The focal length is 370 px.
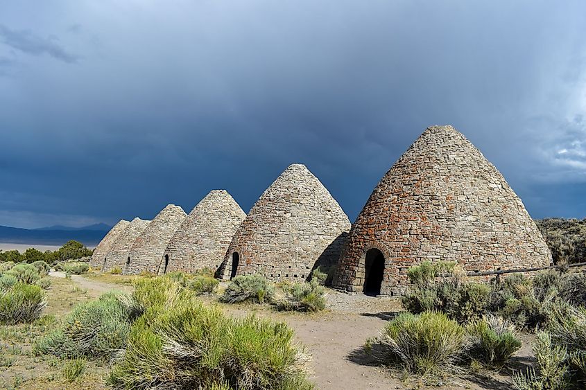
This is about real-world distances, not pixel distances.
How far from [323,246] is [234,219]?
27.8ft

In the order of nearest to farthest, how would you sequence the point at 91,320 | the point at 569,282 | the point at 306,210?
the point at 91,320
the point at 569,282
the point at 306,210

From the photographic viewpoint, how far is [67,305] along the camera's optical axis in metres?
10.9

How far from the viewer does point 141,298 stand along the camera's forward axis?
252 inches

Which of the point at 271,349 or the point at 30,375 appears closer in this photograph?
the point at 271,349

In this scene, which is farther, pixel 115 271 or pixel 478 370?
pixel 115 271

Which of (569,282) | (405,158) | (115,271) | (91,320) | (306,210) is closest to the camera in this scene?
(91,320)

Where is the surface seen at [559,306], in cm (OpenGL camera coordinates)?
(489, -205, -676)

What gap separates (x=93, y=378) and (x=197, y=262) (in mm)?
18335

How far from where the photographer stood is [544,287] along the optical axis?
339 inches

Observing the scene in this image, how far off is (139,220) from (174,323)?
34.4 meters

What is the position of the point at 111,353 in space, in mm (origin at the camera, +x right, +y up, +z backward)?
(-2745, -2399, -5562)

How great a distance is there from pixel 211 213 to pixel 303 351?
2125 centimetres

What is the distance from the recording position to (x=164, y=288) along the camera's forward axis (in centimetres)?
662

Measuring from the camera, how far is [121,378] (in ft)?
11.9

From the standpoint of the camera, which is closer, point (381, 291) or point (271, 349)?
point (271, 349)

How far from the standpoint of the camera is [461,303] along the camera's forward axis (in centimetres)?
790

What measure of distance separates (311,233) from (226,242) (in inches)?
287

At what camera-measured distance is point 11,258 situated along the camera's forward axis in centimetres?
3744

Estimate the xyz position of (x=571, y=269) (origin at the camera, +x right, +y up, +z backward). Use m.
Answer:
(10.22, -2.72, -13.49)

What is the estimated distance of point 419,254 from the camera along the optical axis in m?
12.0

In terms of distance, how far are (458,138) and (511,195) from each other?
2888 millimetres

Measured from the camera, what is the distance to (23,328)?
7383mm
